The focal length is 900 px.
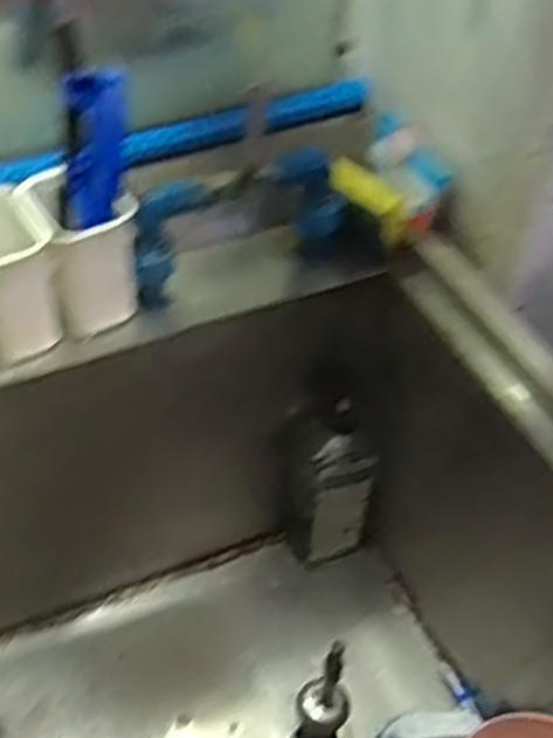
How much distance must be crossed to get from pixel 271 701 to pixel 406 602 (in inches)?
8.47

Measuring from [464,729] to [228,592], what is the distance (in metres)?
0.322

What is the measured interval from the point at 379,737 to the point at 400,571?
0.753ft

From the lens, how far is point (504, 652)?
1084 millimetres

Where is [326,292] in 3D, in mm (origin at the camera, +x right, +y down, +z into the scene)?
(50, -74, 919)

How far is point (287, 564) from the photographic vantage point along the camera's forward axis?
1097 mm

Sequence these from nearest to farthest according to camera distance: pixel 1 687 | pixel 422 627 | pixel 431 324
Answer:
pixel 431 324
pixel 1 687
pixel 422 627

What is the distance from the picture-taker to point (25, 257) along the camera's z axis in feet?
2.334

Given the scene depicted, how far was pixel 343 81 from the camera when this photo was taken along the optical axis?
3.048 ft

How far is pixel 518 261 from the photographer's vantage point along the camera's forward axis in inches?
32.95

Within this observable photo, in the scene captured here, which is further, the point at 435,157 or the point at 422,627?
the point at 422,627

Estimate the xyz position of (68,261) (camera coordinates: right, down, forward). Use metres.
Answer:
(-0.170, -0.087, 0.746)

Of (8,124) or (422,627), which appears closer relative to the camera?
(8,124)

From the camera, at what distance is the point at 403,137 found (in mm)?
881

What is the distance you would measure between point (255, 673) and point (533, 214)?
60.8cm

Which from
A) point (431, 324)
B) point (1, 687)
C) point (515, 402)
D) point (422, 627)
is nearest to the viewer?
point (515, 402)

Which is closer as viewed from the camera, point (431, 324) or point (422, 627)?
point (431, 324)

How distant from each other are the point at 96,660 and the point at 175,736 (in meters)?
0.145

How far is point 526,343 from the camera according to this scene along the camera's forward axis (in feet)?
2.561

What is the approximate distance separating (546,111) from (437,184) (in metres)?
0.135

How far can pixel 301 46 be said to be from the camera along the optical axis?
0.958 m

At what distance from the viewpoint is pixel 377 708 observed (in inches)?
39.98

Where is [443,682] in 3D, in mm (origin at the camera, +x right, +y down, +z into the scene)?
(195, 363, 1023)
